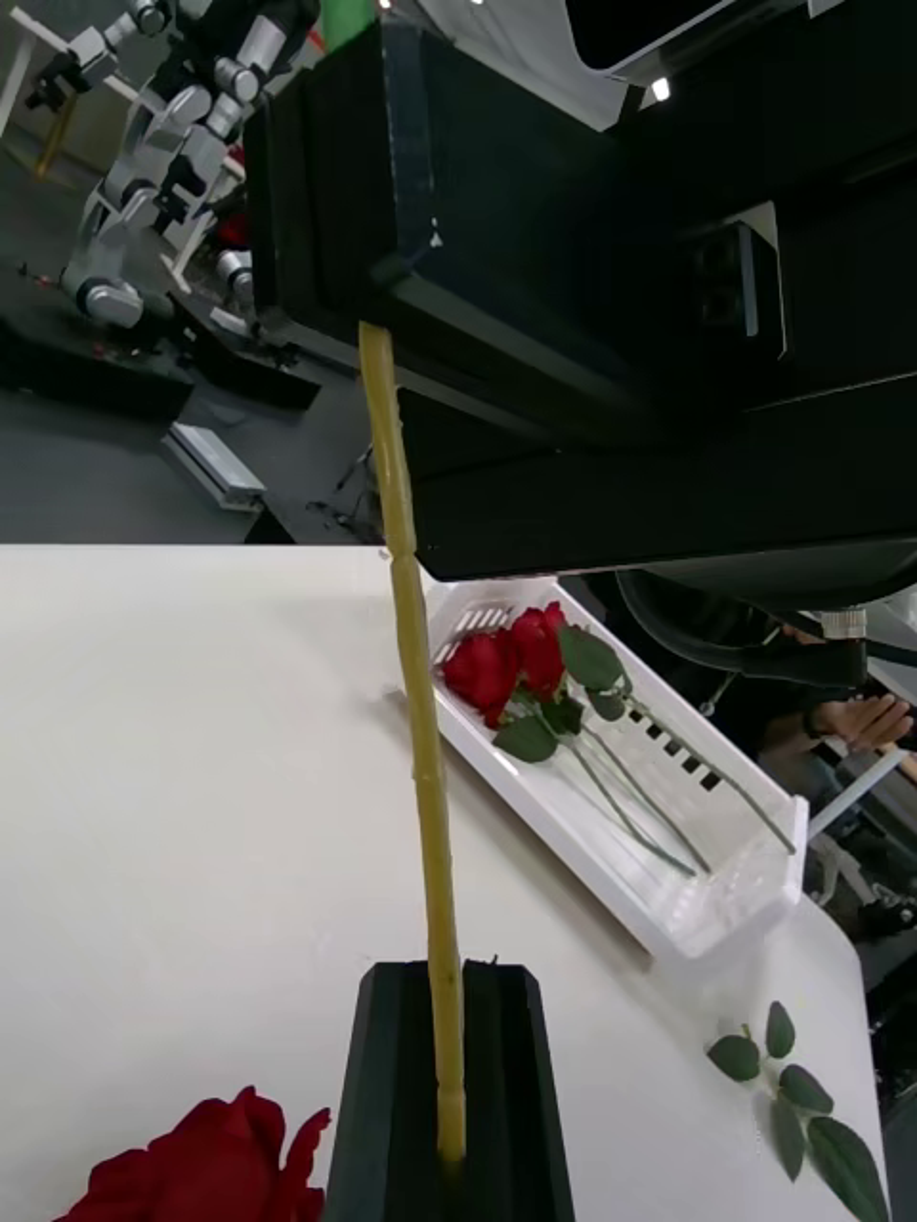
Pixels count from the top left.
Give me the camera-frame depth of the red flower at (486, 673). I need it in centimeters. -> roughly 68.6 cm
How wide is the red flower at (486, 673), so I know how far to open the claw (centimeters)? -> roughly 6.7 cm
